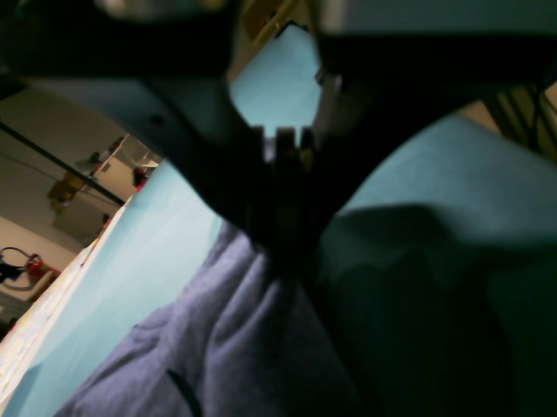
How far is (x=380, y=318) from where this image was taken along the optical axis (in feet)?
0.36

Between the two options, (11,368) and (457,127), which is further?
(11,368)

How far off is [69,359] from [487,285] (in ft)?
1.45

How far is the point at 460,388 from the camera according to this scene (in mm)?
82

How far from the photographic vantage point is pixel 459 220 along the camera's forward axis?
0.365ft

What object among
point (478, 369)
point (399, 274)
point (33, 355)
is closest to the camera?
point (478, 369)

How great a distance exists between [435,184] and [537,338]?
0.219ft

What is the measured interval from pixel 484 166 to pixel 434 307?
0.06 meters

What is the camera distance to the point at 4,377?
0.67 m

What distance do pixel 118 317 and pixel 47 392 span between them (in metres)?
0.14

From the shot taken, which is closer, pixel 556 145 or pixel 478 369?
pixel 478 369

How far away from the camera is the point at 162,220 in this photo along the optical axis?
1.532ft

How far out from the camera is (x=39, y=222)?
406.1cm

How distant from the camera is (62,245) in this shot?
414.3 centimetres

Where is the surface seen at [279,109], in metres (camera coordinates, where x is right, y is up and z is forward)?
(0.001, 0.120, 0.367)

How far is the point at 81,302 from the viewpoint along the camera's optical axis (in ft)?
1.77

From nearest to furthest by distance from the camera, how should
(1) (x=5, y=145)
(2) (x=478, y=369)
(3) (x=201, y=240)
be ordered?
(2) (x=478, y=369), (3) (x=201, y=240), (1) (x=5, y=145)

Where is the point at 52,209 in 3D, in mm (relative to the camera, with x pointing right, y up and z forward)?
(-3044, -19, 4134)

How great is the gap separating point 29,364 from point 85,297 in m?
0.17

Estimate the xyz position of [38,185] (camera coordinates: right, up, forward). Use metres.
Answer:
(-3.181, 0.311, 4.060)

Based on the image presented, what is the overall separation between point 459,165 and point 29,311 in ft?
5.13

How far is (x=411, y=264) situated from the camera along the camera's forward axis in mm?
114

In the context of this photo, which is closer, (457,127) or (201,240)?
(457,127)
